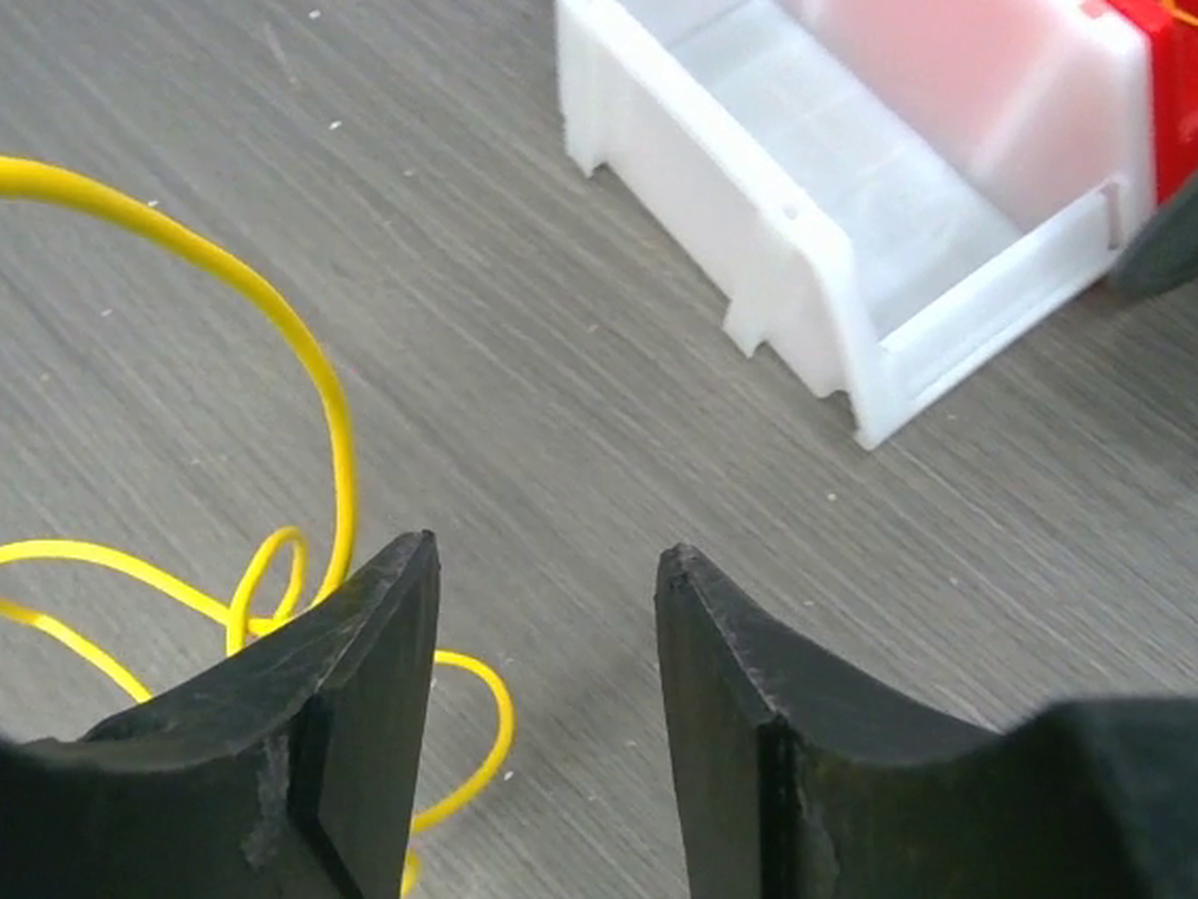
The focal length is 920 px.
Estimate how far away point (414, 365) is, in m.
0.311
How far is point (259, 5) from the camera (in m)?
0.367
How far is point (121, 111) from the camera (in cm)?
35.0
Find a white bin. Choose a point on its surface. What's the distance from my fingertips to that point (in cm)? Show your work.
Where the fingertips would meet: at (542, 564), depth: about 14.9 cm
White bin: at (855, 96), depth: about 34.2 cm
Forward = object depth - fingertip depth = 34.2 - 14.9 = 19.3 cm
Right of the fingertips: about 11.3 cm
Down from the fingertips: about -15.1 cm
Total distance = sqrt(forward^2 + right^2 + down^2) = sqrt(19.3^2 + 11.3^2 + (-15.1)^2) = 27.0 cm
